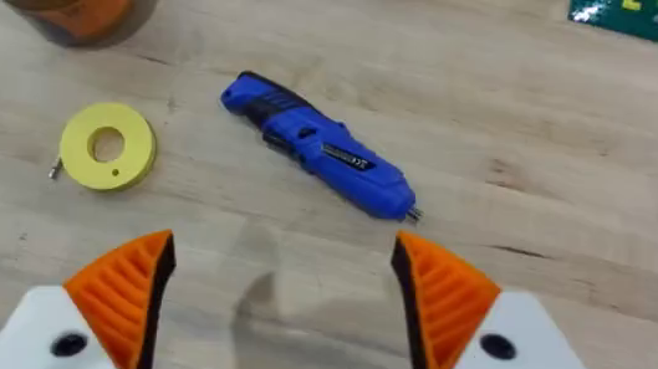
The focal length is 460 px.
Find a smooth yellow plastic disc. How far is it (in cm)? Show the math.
Pixel: (105, 175)
Edge pixels: (60, 146), (154, 146)
Size in the image = 154 - 60 = 94 px
Actual size ~ 9.2 cm
Distance = focal length * actual size / size in the image = 460 * 9.2 / 94 = 45.0 cm
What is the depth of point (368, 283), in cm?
43.0
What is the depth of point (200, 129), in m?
0.459
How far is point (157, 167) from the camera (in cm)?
45.2
